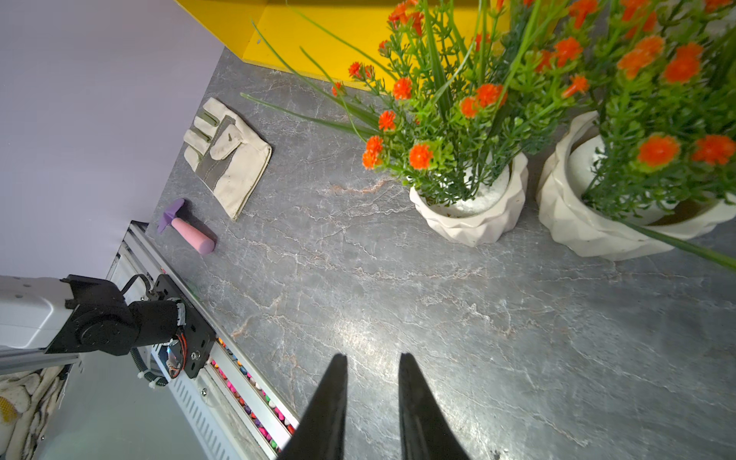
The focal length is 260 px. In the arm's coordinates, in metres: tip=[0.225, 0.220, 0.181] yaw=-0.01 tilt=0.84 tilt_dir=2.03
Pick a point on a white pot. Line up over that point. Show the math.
White pot: at (479, 229)
Going straight down, the gripper lands at: (453, 327)
Offset right in the image ≈ 0.035 m
Offset up in the image ≈ 0.070 m
Image right, in the arm's axes = (cos(yaw), sin(yaw)) = (cos(-0.01), sin(-0.01)) = (1.000, -0.010)
Image up, in the arm's axes = (-sin(yaw), cos(yaw)) = (0.010, 1.000)
Move = offset right × image right + offset up × image up = 0.035 × (1.000, -0.010) + 0.070 × (0.010, 1.000) = (0.036, 0.070) m
Goal = tip + move = (0.225, 0.220) + (0.036, 0.070) = (0.261, 0.290) m
Length of the move = √(0.036² + 0.070²) = 0.079 m
Lined up to begin with (within 0.02 m)? 0.079 ≥ 0.02, so no
